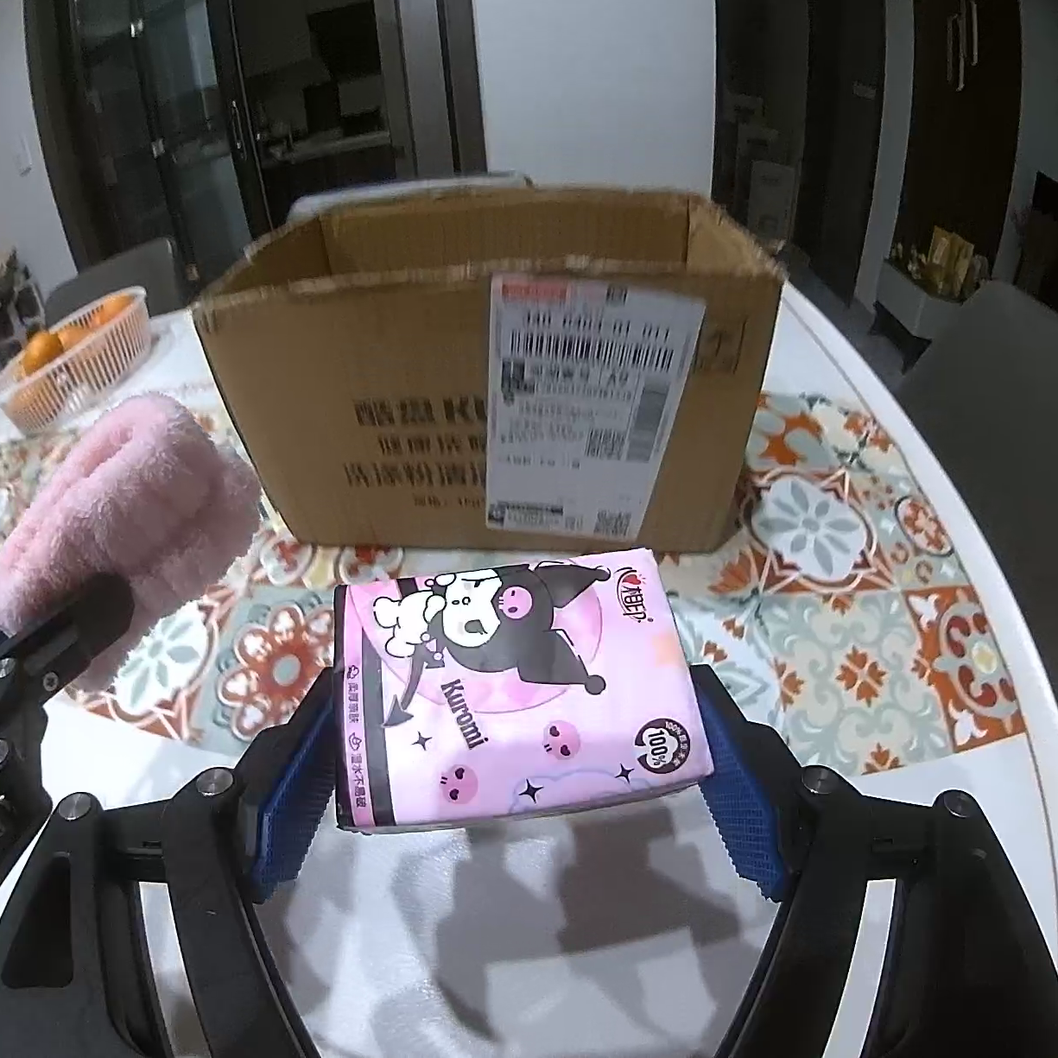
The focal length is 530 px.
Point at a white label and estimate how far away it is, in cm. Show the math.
Position in the image: (594, 402)
Opposite edges: (487, 399), (675, 416)
Apparent span = √((675 − 487)² + (416 − 399)²) = 189 px
True span ≈ 7.3 cm
Depth = focal length × true span / apparent span = 530 × 7.3 / 189 = 20.5 cm
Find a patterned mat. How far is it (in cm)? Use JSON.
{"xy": [836, 558], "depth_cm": 25.2}
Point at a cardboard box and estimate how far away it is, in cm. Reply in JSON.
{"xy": [490, 376], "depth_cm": 19.1}
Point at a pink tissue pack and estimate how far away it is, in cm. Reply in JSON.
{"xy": [516, 696], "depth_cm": 9.0}
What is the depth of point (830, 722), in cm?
19.2
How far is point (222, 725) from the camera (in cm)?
20.9
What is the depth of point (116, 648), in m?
0.119
